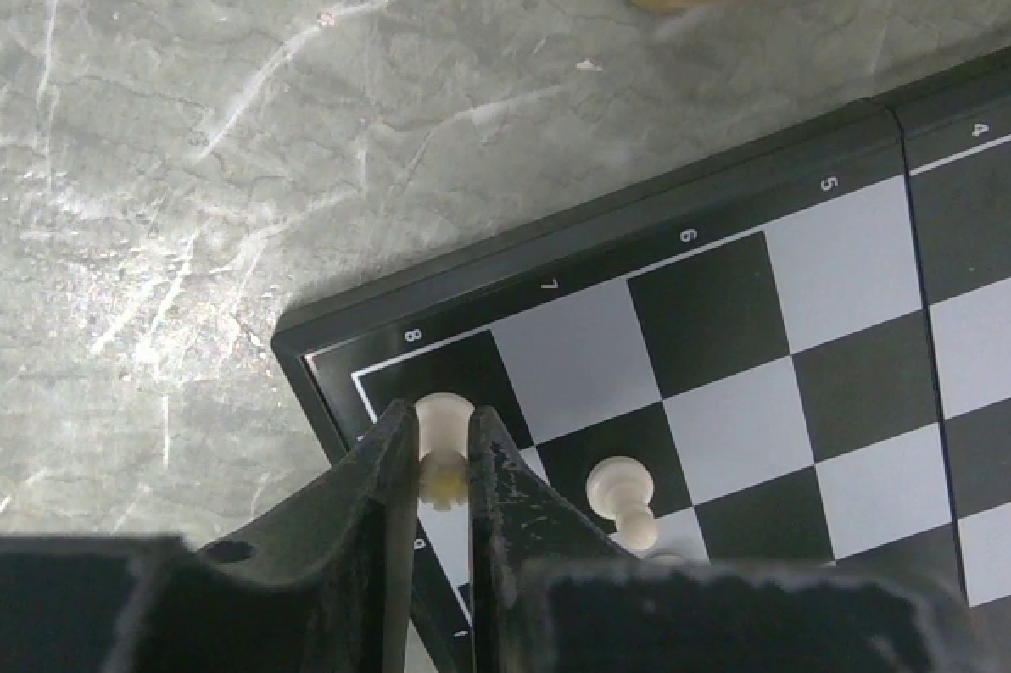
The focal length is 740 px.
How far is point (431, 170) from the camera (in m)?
0.165
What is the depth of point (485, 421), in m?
0.133
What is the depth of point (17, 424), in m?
0.181
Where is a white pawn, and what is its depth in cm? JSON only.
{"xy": [620, 480], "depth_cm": 17.2}
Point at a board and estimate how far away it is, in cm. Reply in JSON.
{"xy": [865, 321], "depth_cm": 16.7}
